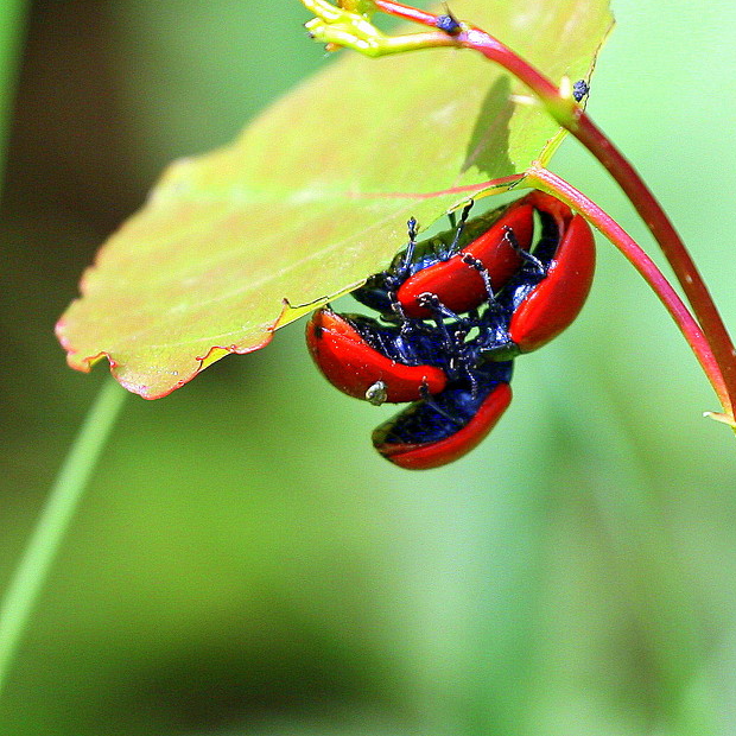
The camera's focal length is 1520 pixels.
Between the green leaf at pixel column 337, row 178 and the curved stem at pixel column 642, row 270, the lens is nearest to the curved stem.
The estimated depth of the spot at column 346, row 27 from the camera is 8.8 cm.
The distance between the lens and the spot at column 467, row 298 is 11.0 cm.
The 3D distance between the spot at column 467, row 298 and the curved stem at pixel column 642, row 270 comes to 2.4 cm.
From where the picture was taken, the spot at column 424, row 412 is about 12.6 cm away.
